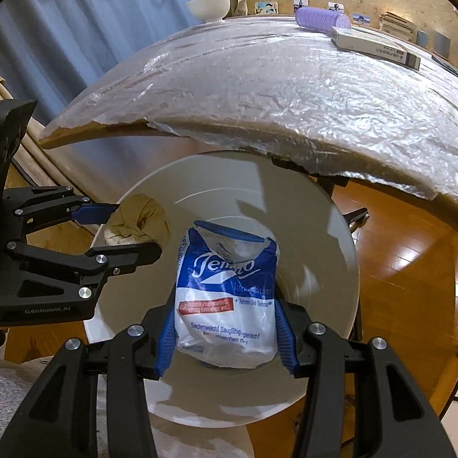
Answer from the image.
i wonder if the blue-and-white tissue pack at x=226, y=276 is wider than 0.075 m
No

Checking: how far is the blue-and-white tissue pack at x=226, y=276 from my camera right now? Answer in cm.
10.3

